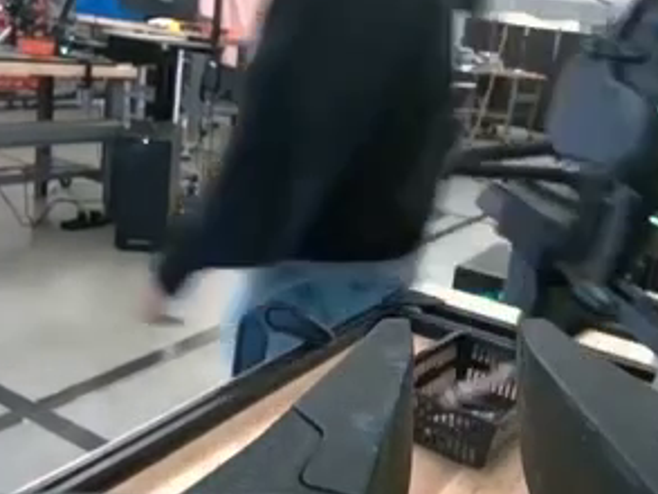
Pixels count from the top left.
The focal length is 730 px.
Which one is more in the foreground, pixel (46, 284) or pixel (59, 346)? Pixel (59, 346) is in front.
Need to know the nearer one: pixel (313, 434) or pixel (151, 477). It's pixel (313, 434).
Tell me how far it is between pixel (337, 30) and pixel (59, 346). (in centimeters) I get 228.0cm.
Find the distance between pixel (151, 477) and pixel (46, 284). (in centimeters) Roughly 299.7cm in a straight line.
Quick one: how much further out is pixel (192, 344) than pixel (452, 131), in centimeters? 199.8cm, approximately.
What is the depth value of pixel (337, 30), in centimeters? About 79.1cm.
